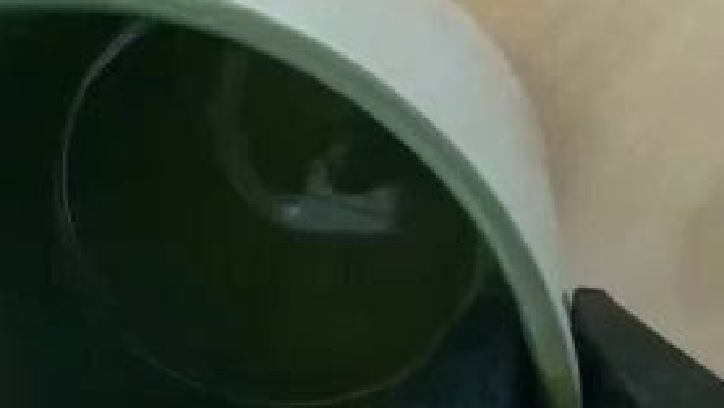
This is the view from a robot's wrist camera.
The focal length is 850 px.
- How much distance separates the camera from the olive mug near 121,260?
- 16.0 centimetres
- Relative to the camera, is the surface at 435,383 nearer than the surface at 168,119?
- yes
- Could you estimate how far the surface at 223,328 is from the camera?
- 16.2 centimetres
